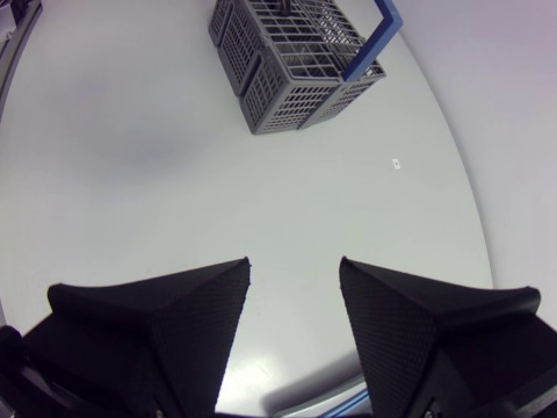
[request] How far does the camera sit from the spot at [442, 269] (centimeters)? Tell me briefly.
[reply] The spot at [442, 269] sits 40.4 cm from the camera.
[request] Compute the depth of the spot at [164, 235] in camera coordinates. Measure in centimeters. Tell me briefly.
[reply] The distance from the camera to the spot at [164, 235] is 26.0 cm.
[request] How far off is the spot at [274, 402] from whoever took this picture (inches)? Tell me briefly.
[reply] Looking through the camera, the spot at [274, 402] is about 10.0 in away.
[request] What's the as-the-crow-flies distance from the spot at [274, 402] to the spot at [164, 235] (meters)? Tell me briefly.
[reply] The spot at [274, 402] and the spot at [164, 235] sit about 0.232 m from each other.
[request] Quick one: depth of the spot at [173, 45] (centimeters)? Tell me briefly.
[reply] From the lens, the spot at [173, 45] is about 30.8 cm away.
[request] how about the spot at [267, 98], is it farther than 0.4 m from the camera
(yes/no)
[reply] no
